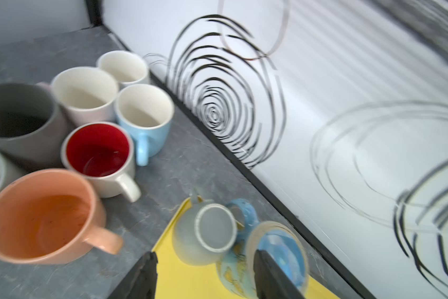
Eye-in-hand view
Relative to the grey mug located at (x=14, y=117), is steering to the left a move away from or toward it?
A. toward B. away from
A.
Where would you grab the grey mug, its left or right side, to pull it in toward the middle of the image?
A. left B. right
B.
